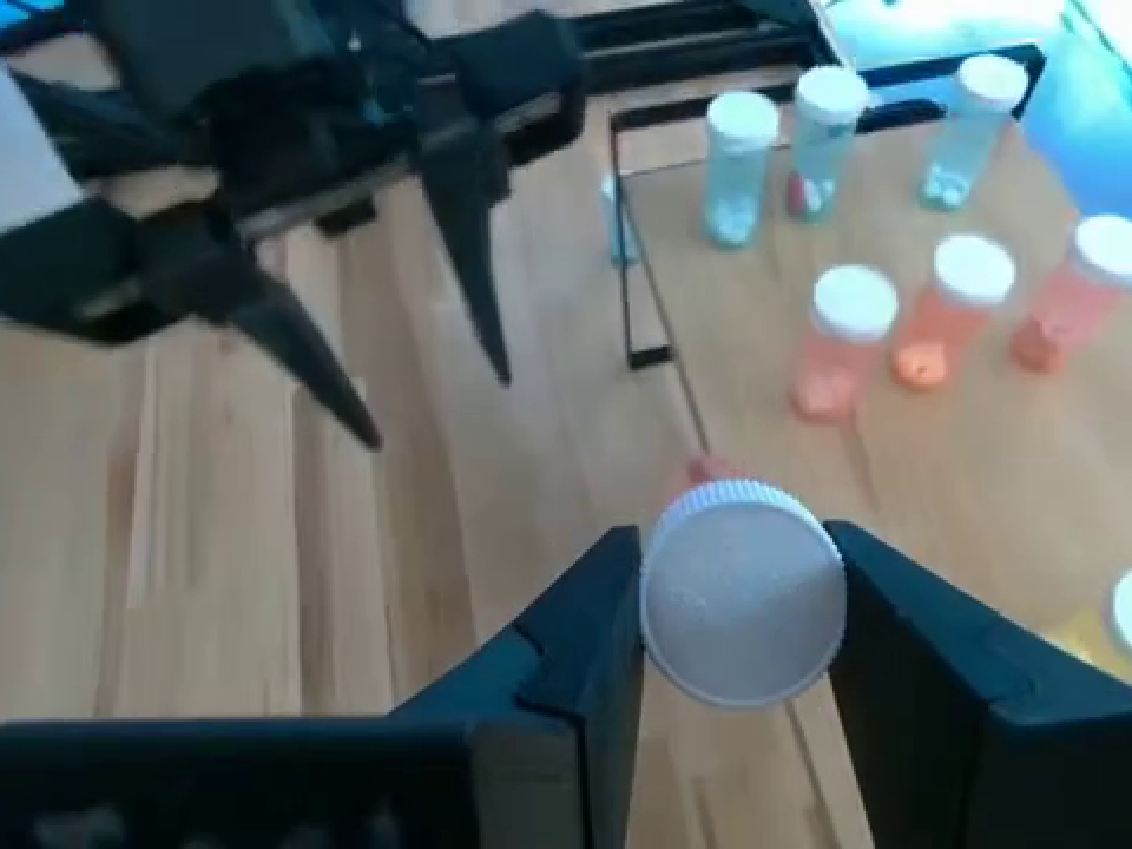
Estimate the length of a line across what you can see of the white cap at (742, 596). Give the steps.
Real size ≈ 2.7 cm
Edge pixels: (742, 482), (742, 708)
Apparent size = 708 - 482 = 226 px
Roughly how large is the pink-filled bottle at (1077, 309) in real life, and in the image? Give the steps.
Real size ≈ 6.3 cm
Edge pixels: (1042, 371), (1129, 223)
Apparent size = sqrt((1129 - 1042)^2 + (371 - 223)^2) = 172 px
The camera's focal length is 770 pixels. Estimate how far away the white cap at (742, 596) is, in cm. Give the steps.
Distance from the camera = focal length * real size / apparent size = 770 * 2.7 / 226 = 9.2 cm
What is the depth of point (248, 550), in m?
0.413
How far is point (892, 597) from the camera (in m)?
0.080
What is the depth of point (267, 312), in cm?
23.9
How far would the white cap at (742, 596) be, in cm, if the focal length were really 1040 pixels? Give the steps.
Distance from the camera = focal length * real size / apparent size = 1040 * 2.7 / 226 = 12.4 cm
